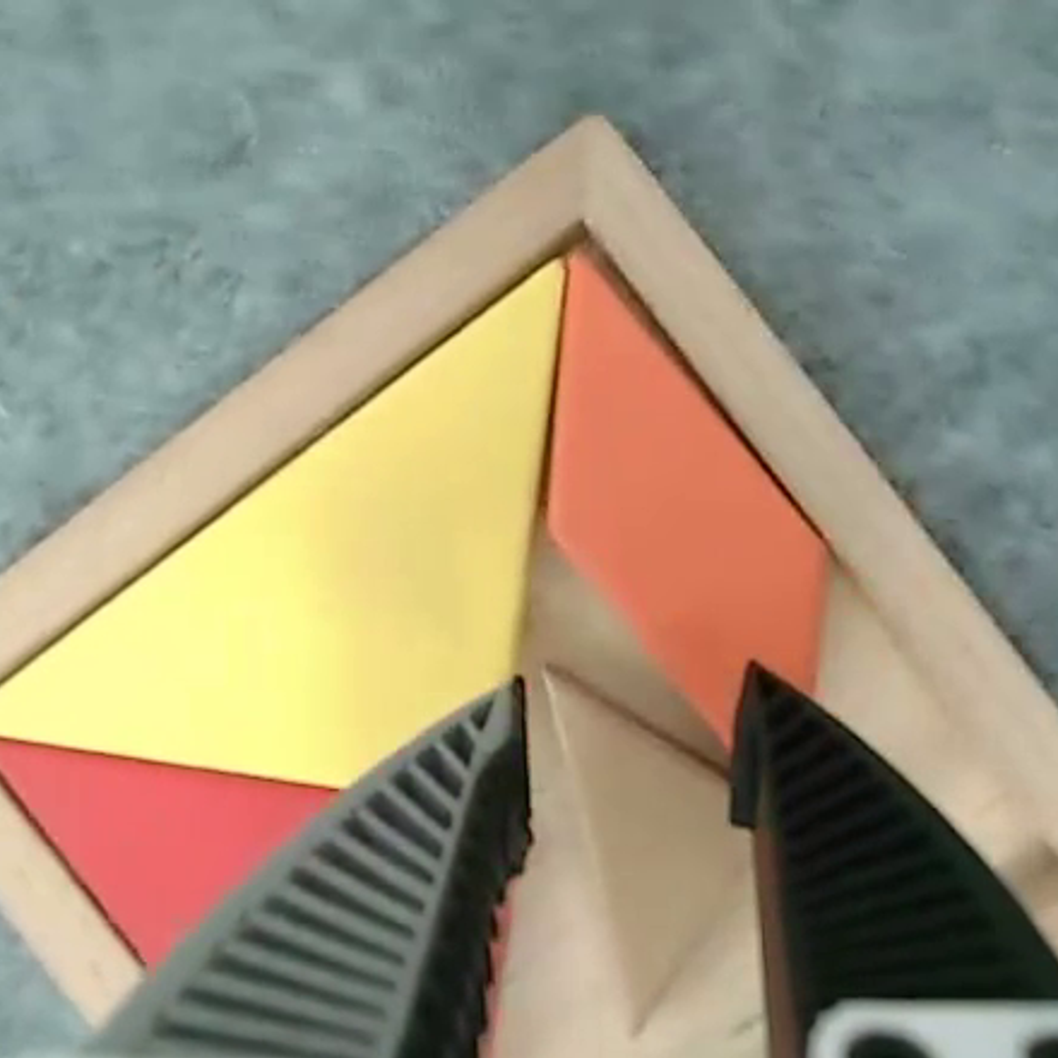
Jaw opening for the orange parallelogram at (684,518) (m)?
0.024 m.
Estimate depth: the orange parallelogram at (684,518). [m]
0.128 m.
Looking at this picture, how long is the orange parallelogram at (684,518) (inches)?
1.8 in.
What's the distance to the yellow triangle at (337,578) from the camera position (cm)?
12.7 cm.
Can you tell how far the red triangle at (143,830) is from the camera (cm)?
13.0 cm.
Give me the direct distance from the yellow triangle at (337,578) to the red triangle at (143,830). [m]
0.038 m.
